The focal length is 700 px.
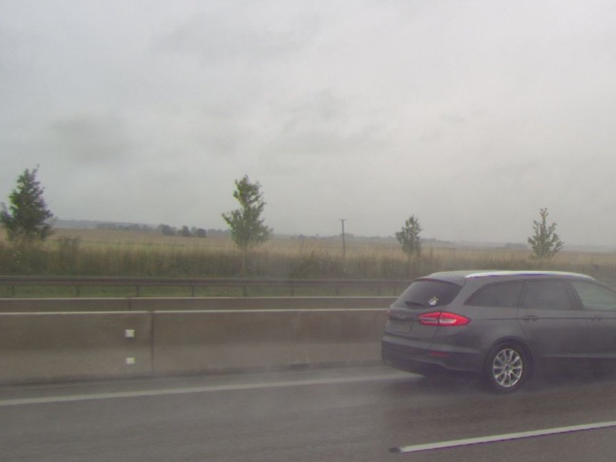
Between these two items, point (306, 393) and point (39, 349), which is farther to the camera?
point (39, 349)

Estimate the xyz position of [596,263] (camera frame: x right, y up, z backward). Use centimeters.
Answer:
(1728, -184, -3959)

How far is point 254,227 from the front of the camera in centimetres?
3732

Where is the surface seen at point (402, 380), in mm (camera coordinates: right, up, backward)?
(1025, -1550, -7408)

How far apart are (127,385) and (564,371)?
17.2 feet

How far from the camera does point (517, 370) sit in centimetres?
796

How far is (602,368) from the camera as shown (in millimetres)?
9700

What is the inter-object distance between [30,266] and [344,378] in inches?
953

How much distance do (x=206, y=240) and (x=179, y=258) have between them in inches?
69.3

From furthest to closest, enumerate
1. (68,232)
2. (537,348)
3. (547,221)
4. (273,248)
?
(547,221) → (273,248) → (68,232) → (537,348)

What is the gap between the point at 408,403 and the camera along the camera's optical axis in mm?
7448

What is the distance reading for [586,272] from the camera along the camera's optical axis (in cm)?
3881

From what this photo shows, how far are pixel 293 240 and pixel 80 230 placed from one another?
9053 mm

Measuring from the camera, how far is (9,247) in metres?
29.6

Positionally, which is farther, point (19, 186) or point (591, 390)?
point (19, 186)

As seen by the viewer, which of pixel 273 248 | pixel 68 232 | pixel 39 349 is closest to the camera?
pixel 39 349

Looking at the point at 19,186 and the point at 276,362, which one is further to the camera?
the point at 19,186

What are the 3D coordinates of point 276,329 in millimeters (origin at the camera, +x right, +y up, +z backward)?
(-298, -951, -7128)

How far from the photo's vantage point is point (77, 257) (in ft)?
98.0

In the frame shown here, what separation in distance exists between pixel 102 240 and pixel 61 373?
890 inches

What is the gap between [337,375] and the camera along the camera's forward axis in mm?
7311

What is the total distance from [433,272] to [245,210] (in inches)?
402

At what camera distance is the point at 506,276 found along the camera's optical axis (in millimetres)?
36319
